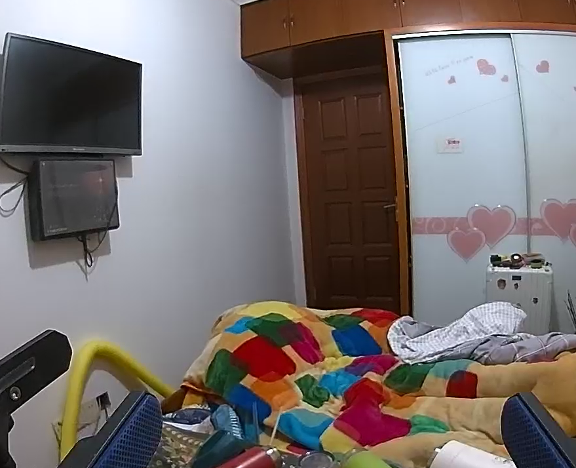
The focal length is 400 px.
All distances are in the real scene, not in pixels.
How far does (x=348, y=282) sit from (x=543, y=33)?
2.34 m

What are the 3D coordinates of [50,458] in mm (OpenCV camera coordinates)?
(-959, 825, 1202)

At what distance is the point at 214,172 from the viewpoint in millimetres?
2419

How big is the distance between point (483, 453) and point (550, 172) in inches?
81.43

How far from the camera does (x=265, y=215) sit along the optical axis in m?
2.98

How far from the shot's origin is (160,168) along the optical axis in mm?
1989

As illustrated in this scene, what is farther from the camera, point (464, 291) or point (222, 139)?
point (222, 139)

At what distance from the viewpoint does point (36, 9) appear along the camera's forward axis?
122.8 cm

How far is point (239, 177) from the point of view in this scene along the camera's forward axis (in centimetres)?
268.0

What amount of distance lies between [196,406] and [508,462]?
0.87 metres

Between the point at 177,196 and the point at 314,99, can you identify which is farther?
the point at 314,99

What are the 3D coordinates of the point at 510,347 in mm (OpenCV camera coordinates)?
(577, 286, 912)

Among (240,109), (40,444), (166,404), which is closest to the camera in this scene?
(166,404)

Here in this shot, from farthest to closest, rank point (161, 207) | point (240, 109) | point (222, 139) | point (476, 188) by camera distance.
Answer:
point (240, 109), point (222, 139), point (476, 188), point (161, 207)

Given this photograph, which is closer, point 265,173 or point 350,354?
point 350,354

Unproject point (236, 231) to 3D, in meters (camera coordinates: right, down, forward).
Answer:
(-0.330, -0.018, 2.616)

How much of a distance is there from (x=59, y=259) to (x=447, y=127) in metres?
2.12

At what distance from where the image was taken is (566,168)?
1906 millimetres

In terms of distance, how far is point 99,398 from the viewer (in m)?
1.50

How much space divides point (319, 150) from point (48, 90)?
7.415 feet

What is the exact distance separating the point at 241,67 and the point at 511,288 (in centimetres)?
225.2

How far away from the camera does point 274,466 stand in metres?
0.55

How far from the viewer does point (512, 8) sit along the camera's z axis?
1911 millimetres
